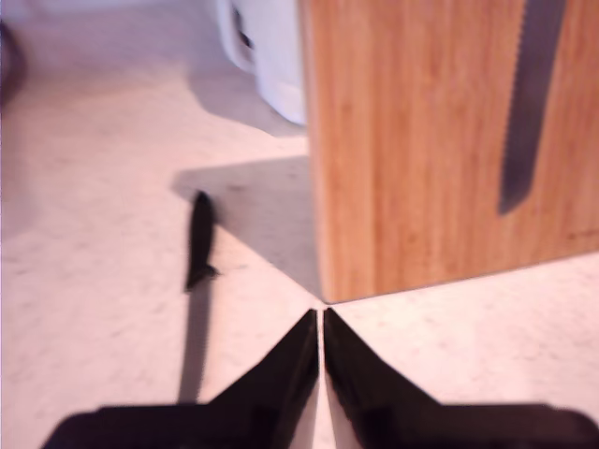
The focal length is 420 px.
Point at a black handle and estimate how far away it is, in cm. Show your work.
Position in the image: (199, 242)
Endpoints: (189, 241), (213, 242)
Size in the image = √((213 − 189)² + (242 − 241)²) = 24 px
Physical size ≈ 2.0 cm
Distance = focal length × physical size ÷ size in the image = 420 × 2.0 ÷ 24 = 35.0 cm
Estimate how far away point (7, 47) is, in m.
0.53
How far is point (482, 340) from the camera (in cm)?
30.7
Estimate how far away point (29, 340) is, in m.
0.30
